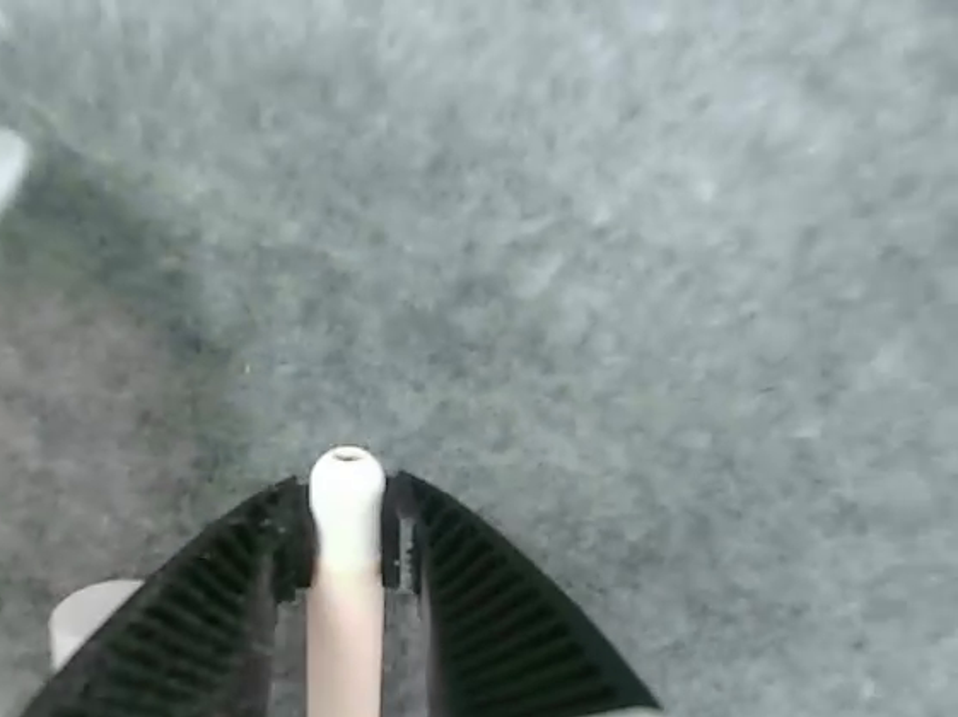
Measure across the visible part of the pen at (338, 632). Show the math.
Physical span: about 1.2 cm
Edges: (308, 632), (381, 632)
Span in the image = 381 - 308 = 73 px
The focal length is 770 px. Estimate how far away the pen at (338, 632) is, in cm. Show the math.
Depth = focal length * physical span / span in the image = 770 * 1.2 / 73 = 12.7 cm
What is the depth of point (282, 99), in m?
0.112
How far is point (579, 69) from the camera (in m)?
0.110
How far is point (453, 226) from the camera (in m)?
0.117
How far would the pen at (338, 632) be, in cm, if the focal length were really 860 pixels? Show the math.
Depth = focal length * physical span / span in the image = 860 * 1.2 / 73 = 14.1 cm
